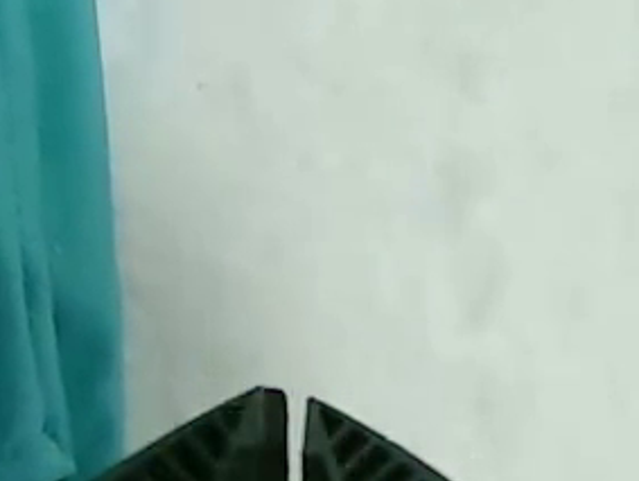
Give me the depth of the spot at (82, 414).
5.7 inches
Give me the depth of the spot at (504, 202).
6.0 inches
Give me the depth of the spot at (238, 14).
6.2 inches
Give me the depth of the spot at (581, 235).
5.9 inches
